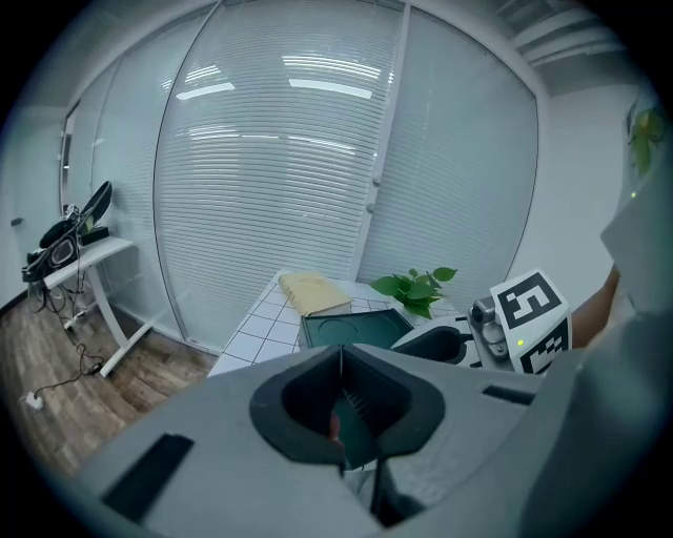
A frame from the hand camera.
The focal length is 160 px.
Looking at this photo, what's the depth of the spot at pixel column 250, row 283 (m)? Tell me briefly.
Looks like 0.726m.
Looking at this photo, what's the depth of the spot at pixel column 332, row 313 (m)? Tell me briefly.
Looks like 0.427m.
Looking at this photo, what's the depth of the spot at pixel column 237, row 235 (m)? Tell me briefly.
Looks like 0.638m.
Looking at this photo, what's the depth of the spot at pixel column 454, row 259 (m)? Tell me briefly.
Looks like 0.720m.
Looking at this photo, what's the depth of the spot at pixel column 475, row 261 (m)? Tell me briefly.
Looks like 0.731m.
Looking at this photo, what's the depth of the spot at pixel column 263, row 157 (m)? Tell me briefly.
Looks like 0.526m.
